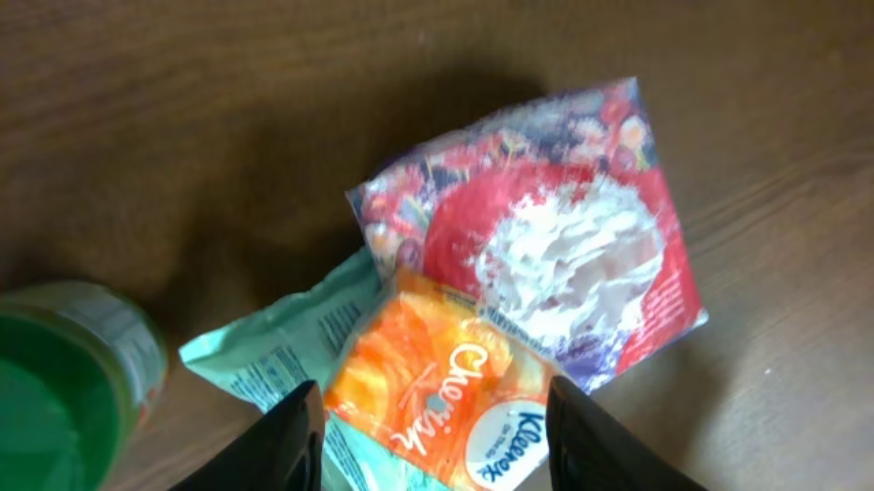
From the camera's view, to catch the orange packet seen at (439, 389) before it topples sideways into the pale green pouch, put the support on its left or right side?
a) left
b) right
a

To approach the green-lidded jar from the side away from the orange packet seen at (439, 389), do I come in from the right or left, in the camera view?
a) right
b) left
b

Scanning the gripper left-to-right across the camera view, does it line up with the pale green pouch before or after crossing where it is now?
a) before
b) after
a

To put the green-lidded jar at the image centre by turning the camera, should the camera turn left or right?
a) right
b) left
b

